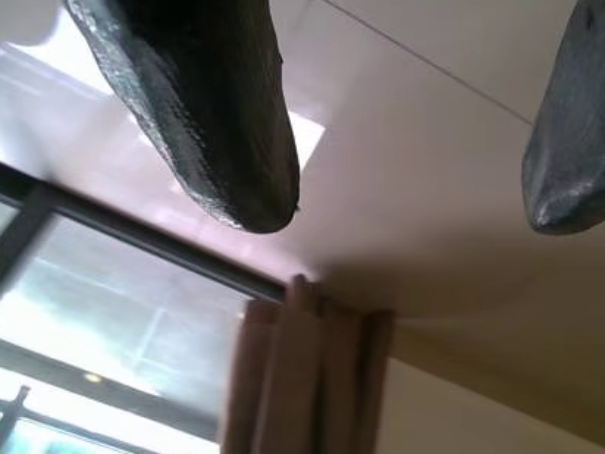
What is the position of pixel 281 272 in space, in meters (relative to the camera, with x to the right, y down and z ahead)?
(-0.041, 0.091, 1.181)

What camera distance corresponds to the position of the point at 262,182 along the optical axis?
8.1 centimetres

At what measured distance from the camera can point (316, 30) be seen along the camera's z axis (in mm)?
852

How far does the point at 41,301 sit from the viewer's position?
1104 mm

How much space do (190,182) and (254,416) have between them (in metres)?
0.904

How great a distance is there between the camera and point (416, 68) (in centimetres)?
85.2

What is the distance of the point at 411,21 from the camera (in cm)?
82.0

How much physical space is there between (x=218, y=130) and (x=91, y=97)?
103.3 centimetres

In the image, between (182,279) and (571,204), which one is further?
(182,279)

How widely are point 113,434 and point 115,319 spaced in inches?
8.54

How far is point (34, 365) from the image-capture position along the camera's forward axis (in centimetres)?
103.6

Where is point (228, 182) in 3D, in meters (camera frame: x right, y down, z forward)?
(-0.009, -0.006, 0.078)

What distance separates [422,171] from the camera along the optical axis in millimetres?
946

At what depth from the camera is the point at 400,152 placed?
93.4 centimetres

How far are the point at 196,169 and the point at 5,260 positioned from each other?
1.145 m

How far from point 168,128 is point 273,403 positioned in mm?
903

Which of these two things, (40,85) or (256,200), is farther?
(40,85)

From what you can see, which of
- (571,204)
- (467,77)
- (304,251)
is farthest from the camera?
(304,251)

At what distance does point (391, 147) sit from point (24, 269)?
2.322 feet

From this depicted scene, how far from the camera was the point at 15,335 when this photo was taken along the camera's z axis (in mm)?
1052

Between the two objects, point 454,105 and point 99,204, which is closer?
point 454,105

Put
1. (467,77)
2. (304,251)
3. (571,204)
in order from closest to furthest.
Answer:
(571,204) < (467,77) < (304,251)

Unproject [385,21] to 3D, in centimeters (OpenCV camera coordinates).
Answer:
(11.5, -28.2, 82.6)
